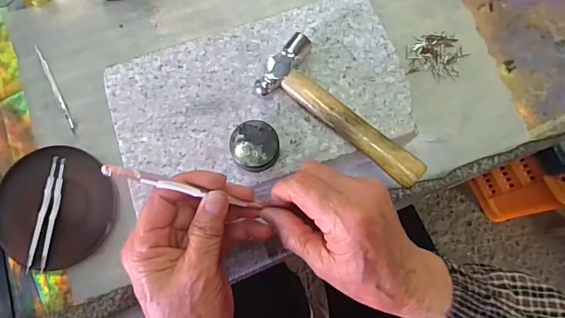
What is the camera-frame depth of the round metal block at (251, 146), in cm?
33.0
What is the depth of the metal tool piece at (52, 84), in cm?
42.4
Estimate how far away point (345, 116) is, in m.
0.331
